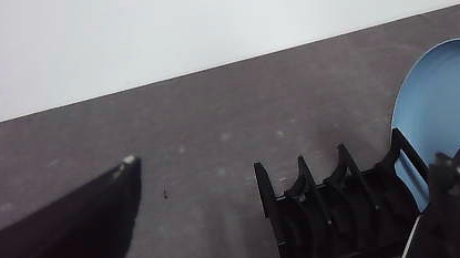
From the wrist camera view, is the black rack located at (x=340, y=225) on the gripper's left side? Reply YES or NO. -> NO
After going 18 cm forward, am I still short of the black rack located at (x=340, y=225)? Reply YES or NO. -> YES
